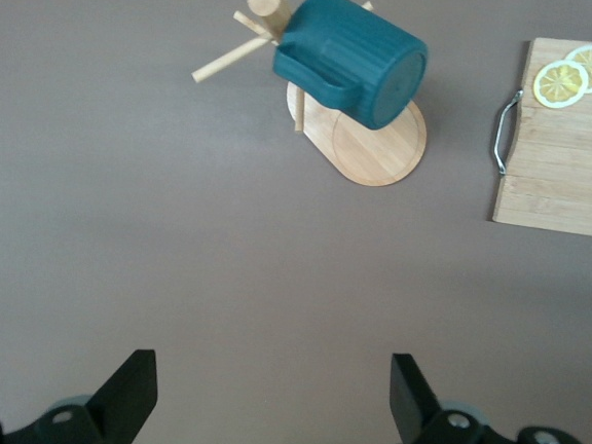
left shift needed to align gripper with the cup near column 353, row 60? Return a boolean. false
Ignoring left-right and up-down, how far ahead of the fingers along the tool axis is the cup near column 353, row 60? about 142 mm
